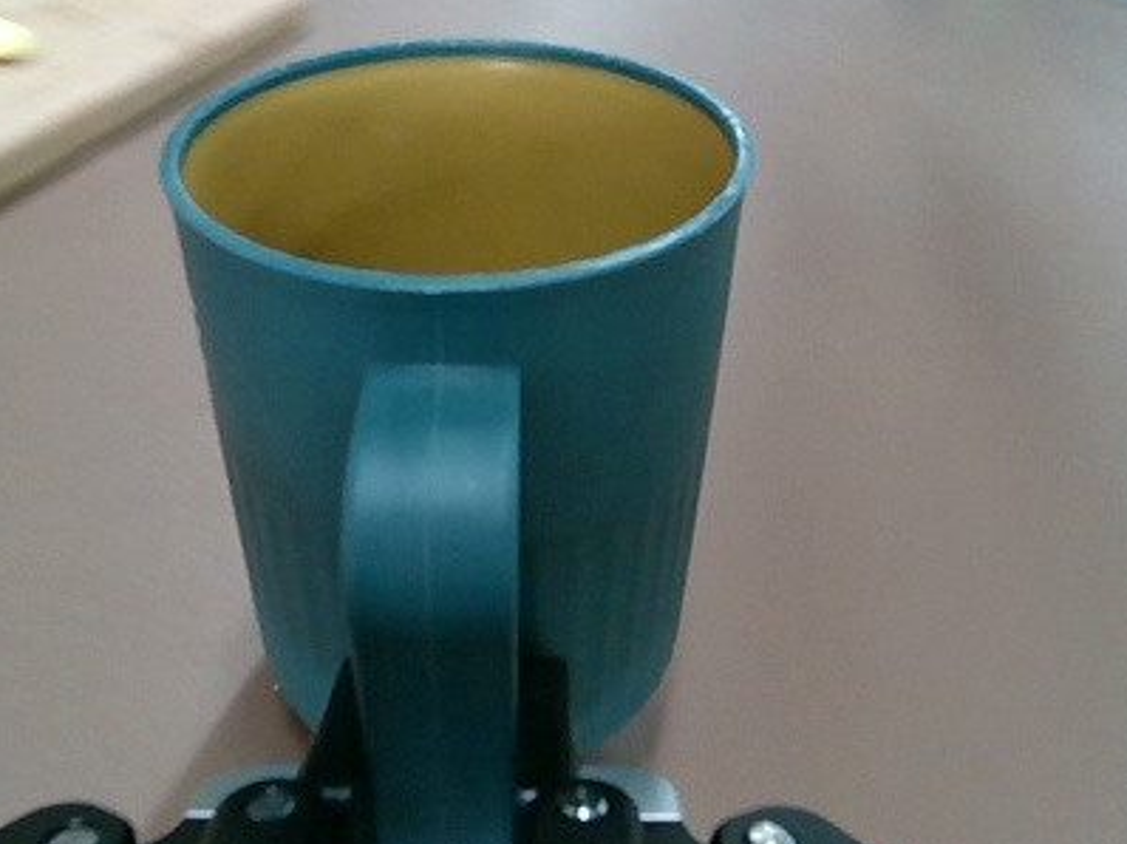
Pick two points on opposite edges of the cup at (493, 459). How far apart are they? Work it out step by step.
Actual size ≈ 6.8 cm
Opposite edges: (235, 515), (708, 413)
Size in the image = √((708 - 235)² + (515 - 413)²) = 484 px
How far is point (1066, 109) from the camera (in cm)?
75.7
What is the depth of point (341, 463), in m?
0.134
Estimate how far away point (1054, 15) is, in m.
1.068
